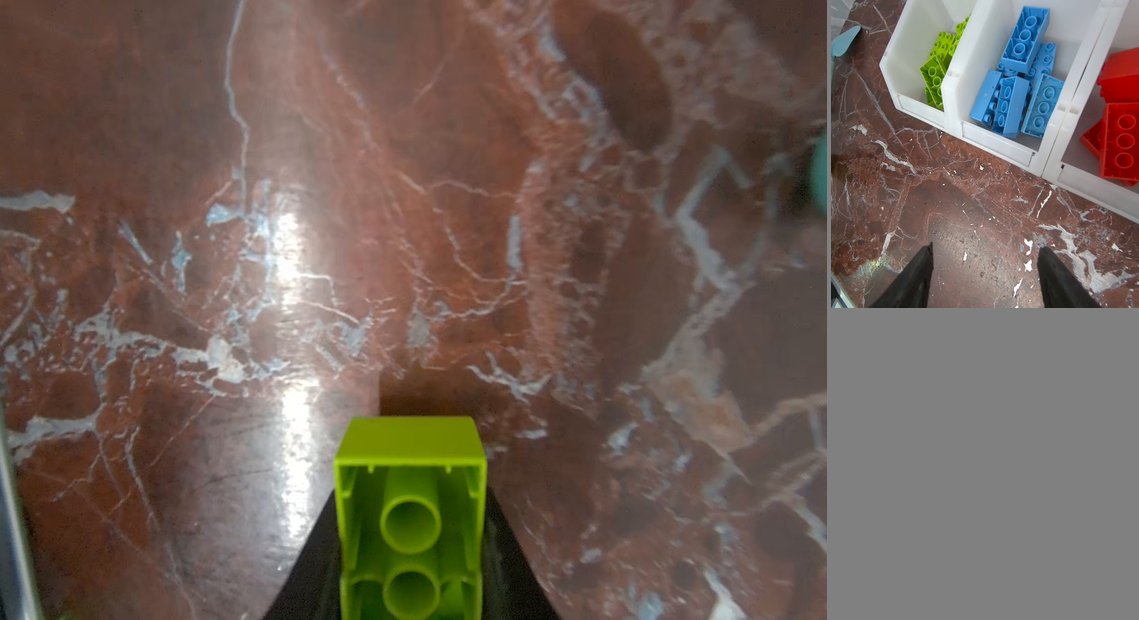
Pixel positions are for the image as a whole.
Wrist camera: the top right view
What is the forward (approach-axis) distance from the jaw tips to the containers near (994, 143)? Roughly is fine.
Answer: 5 in
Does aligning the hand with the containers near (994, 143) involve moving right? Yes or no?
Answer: yes
